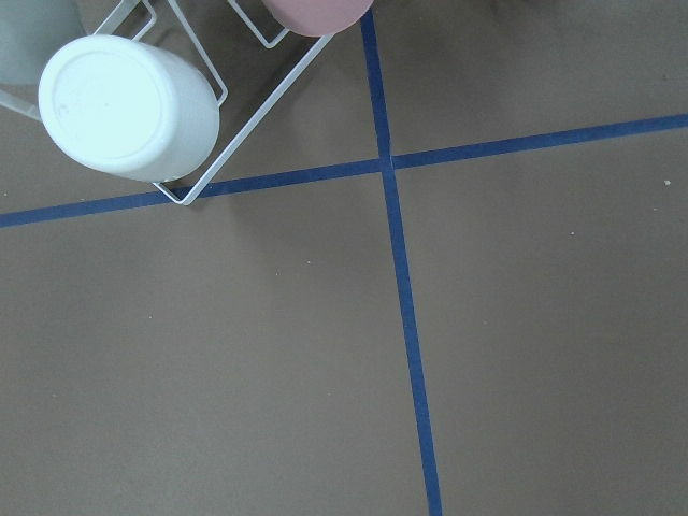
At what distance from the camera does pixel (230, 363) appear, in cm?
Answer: ~37.3 centimetres
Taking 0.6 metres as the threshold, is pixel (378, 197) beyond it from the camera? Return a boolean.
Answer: False
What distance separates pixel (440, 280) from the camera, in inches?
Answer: ~14.4 inches
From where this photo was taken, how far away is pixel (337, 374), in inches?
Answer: ~14.6 inches
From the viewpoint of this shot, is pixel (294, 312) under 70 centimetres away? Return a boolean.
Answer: True
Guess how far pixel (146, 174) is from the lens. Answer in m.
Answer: ~0.239 metres
